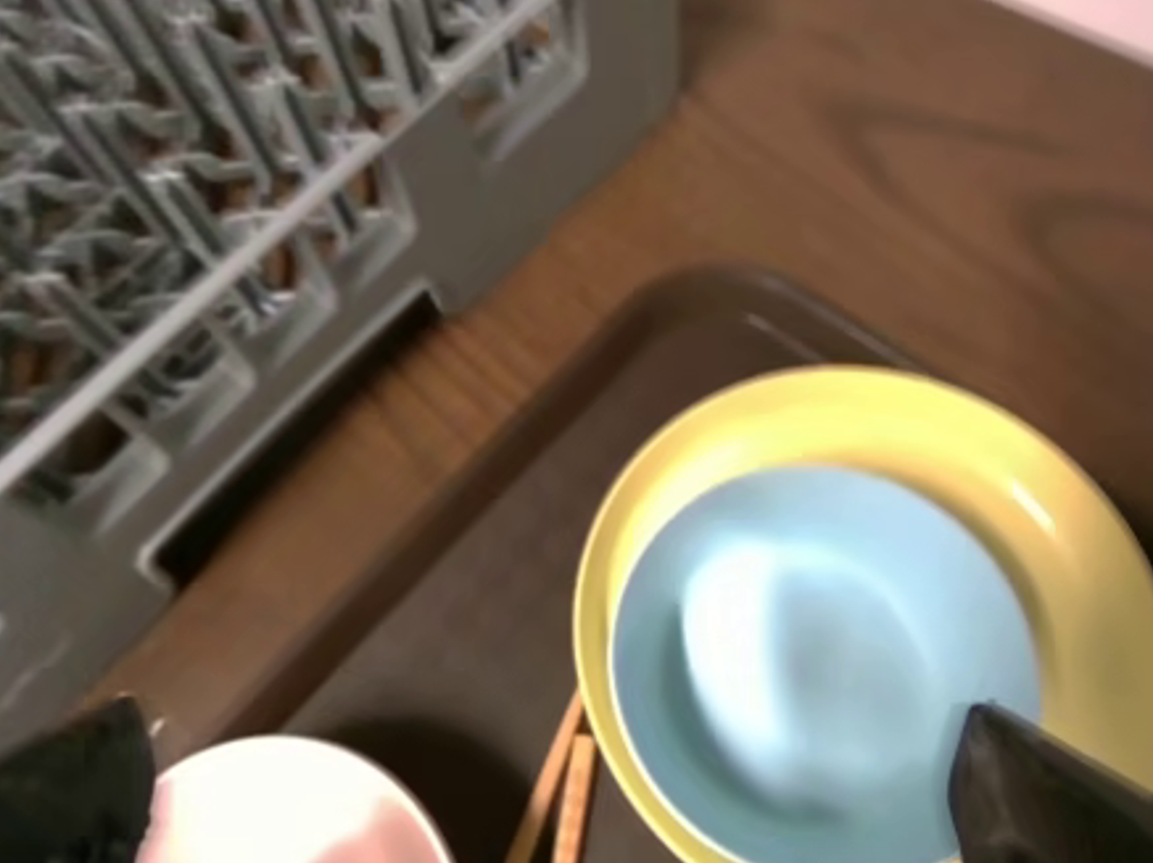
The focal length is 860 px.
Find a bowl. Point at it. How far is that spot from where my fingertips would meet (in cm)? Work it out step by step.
Where the fingertips would meet: pixel (538, 778), depth ~ 9.5 cm
Bowl: pixel (821, 626), depth ~ 28.6 cm
Forward = object depth - fingertip depth = 28.6 - 9.5 = 19.1 cm
Right of the fingertips ~ 9.4 cm
Down from the fingertips ~ 2.0 cm
Straight-line distance = sqrt(forward**2 + right**2 + down**2) = sqrt(19.1**2 + 9.4**2 + 2.0**2) = 21.4 cm
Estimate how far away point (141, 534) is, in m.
0.29
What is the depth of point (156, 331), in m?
0.25
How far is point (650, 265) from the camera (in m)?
0.36
